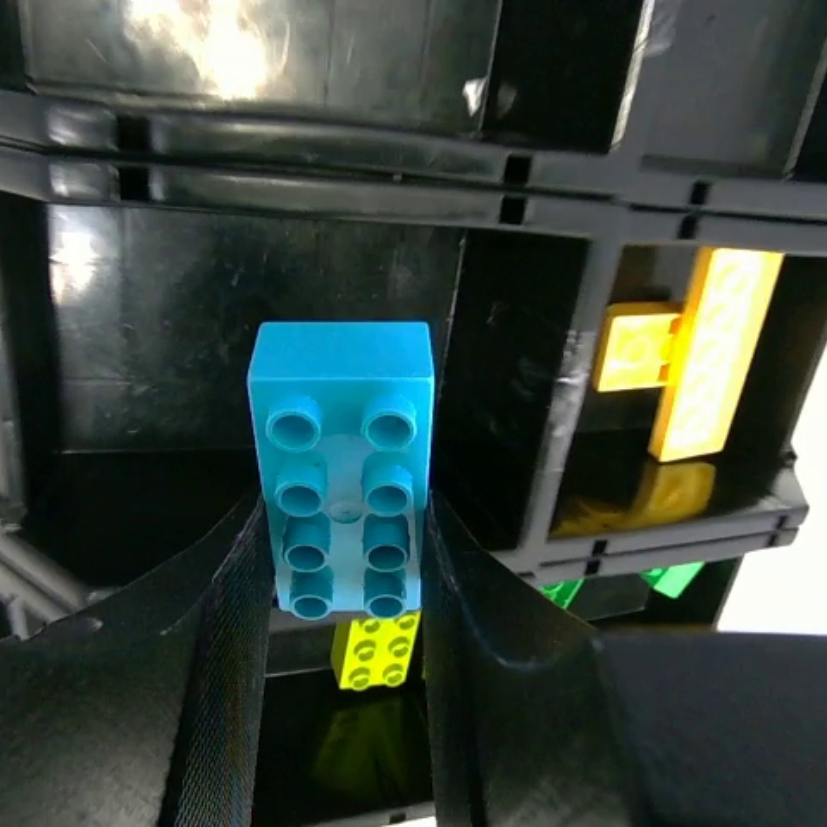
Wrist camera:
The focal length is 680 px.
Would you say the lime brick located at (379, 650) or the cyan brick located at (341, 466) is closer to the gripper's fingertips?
the cyan brick
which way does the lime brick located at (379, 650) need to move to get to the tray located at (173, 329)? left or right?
left
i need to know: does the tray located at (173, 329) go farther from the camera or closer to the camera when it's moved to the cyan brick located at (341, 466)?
closer
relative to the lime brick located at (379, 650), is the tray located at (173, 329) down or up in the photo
up
